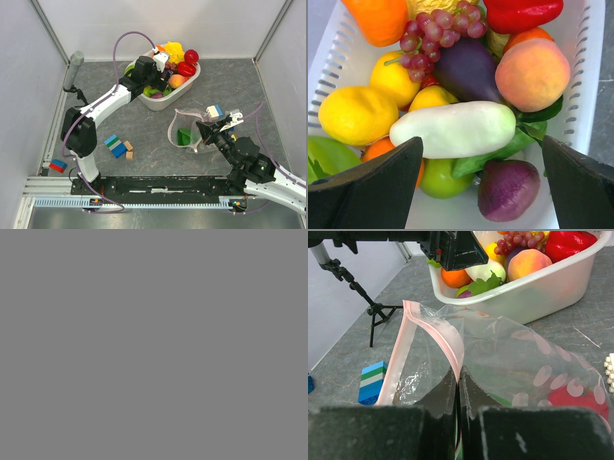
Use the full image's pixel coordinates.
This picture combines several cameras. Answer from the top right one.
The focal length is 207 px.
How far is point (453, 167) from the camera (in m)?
0.255
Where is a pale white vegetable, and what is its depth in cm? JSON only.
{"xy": [455, 129], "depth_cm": 20.0}
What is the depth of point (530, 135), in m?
0.213
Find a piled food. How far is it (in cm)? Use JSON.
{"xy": [532, 71], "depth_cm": 18.9}
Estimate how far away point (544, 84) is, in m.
0.191
